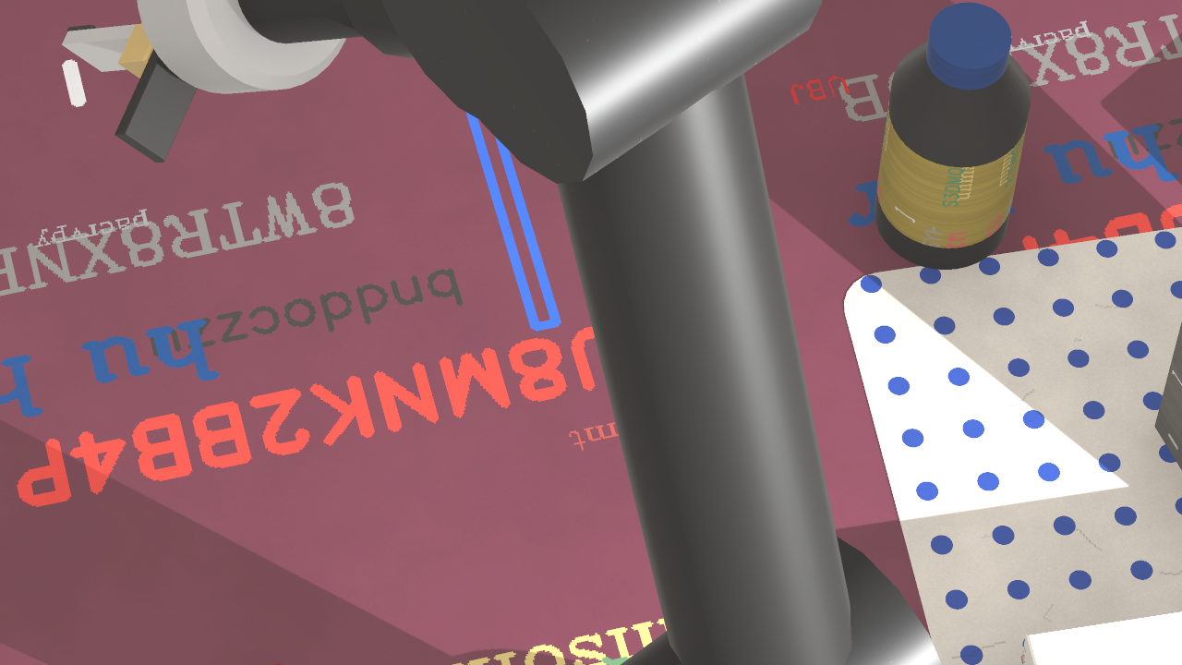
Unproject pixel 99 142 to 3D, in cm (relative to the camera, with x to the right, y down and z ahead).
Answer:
(-19.1, -7.4, 164.6)

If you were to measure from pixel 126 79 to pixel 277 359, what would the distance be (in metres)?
0.144

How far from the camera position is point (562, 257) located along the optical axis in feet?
5.321

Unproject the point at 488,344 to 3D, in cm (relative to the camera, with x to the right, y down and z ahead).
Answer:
(-3.8, 0.4, 160.0)

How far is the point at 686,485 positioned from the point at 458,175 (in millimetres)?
415

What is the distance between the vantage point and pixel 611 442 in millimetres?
1578

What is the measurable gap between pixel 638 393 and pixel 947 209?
38.4 centimetres

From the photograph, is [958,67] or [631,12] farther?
[958,67]

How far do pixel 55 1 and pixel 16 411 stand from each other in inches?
7.51

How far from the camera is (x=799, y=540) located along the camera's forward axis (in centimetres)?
127.3

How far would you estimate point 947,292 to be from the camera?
1.617 meters

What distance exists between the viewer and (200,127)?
1.651 m

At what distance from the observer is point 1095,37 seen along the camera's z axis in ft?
5.525

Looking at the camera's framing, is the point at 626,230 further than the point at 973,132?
No

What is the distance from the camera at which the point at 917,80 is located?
5.101 ft

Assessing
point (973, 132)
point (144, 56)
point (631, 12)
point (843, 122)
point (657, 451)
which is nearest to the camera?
point (631, 12)

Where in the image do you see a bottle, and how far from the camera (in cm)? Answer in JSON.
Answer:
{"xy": [953, 141], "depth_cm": 155.4}

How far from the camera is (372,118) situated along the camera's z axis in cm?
165.5
